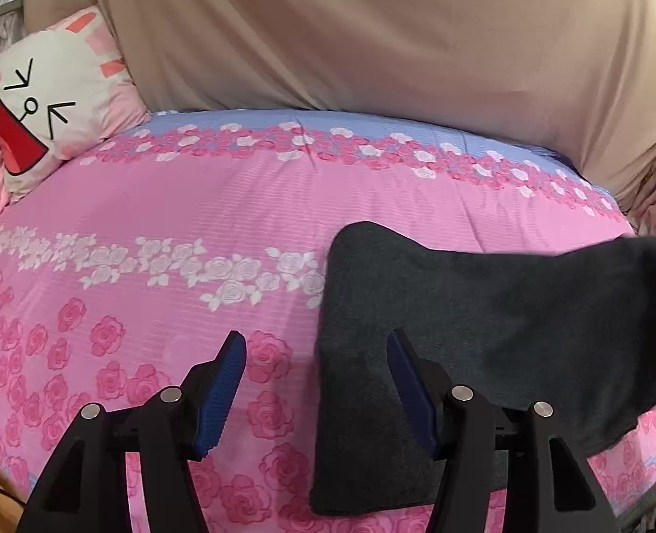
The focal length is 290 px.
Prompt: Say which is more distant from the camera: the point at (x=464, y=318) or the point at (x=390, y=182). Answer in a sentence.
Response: In this photo, of the point at (x=464, y=318) and the point at (x=390, y=182), the more distant one is the point at (x=390, y=182).

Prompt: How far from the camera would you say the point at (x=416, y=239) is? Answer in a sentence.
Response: The camera sees the point at (x=416, y=239) at a depth of 291 millimeters.

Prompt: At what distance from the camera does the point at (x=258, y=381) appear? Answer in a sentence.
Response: The depth of the point at (x=258, y=381) is 184 millimeters.

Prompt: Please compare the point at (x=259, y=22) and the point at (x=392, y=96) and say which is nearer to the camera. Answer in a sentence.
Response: Weighing the point at (x=259, y=22) against the point at (x=392, y=96) for camera distance, the nearer is the point at (x=259, y=22).

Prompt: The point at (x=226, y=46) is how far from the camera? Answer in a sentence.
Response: The estimated depth of the point at (x=226, y=46) from the camera is 389 millimeters.

